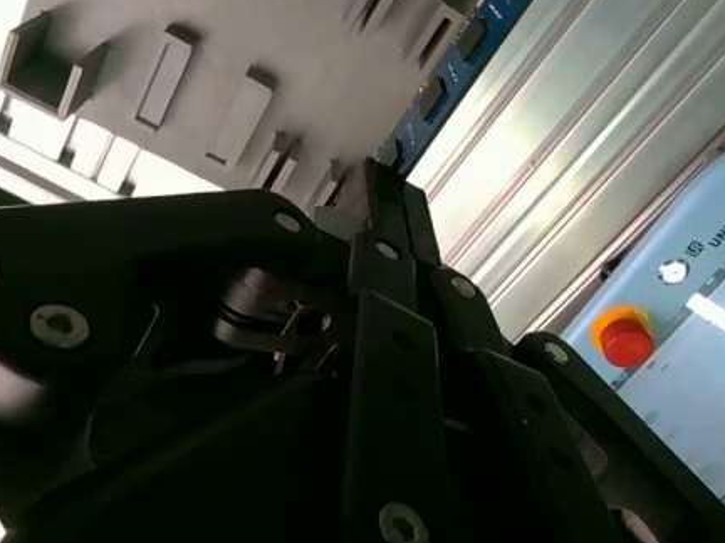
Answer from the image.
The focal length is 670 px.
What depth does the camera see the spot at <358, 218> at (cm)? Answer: About 14.3cm.
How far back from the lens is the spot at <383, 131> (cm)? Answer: 37.6cm, roughly.
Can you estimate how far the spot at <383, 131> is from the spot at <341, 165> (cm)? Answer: Approximately 3.2cm.
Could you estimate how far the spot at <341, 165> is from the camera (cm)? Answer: About 38.7cm.
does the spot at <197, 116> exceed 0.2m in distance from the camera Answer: Yep.
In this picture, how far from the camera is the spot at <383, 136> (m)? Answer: 0.377m, roughly.
